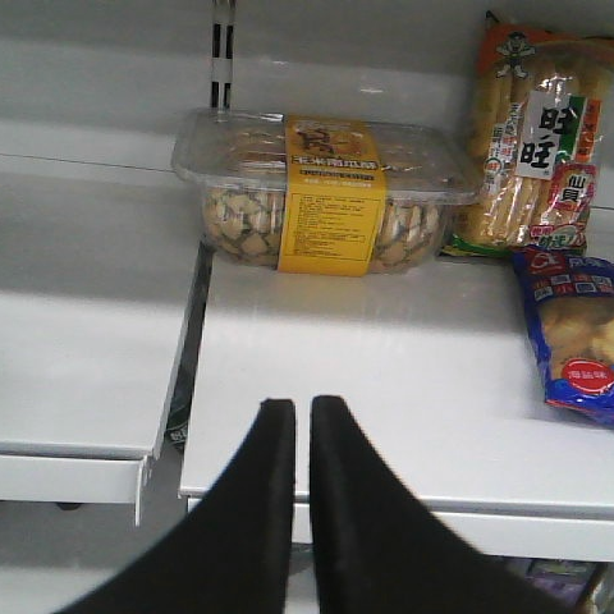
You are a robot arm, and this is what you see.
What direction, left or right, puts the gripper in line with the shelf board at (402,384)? Right, no doubt.
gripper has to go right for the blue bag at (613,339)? yes
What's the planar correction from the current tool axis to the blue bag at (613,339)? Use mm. The in-plane displacement from the gripper axis to the blue bag at (613,339) amounts to 218 mm right and 116 mm down.
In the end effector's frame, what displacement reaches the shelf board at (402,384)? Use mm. You'd move 72 mm right, 138 mm down and 268 mm forward.
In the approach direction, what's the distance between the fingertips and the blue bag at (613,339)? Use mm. Looks like 291 mm.
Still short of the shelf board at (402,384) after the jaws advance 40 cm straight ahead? no
